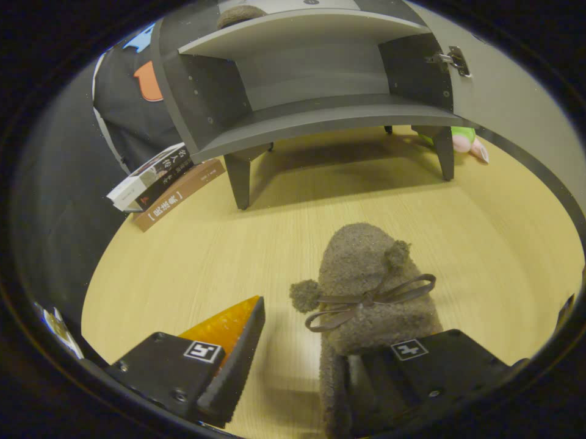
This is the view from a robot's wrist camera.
<question>depth from camera for the surface at column 257, row 275
(Unit: centimetres) Tell me briefly.</question>
<answer>Around 21.5 centimeters.</answer>
<question>Note to self: check how much farther the surface at column 164, row 140 is from the camera than the surface at column 148, row 289. (Unit: centimetres) Answer in a sentence.</question>
<answer>The gap is 35.7 centimeters.</answer>
<question>For the log: distance between the surface at column 448, row 314 and the surface at column 364, row 180 (centimetres)? Tell me briefly.</question>
<answer>Roughly 25.8 centimeters in a straight line.</answer>
<question>How much distance separates the camera from the surface at column 364, row 180 (centimetres)? Tell me briefly.</question>
<answer>Roughly 31.0 centimeters.</answer>
<question>Tell me the distance from the viewpoint to the surface at column 152, row 172. (Unit: centimetres) Tell me briefly.</question>
<answer>Roughly 35.1 centimeters.</answer>
